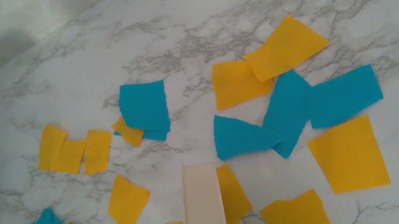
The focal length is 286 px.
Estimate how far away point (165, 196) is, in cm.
28.1
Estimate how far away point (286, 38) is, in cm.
26.6
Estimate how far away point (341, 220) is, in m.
0.21
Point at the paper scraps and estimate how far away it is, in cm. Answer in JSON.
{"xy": [289, 114], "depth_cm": 24.7}
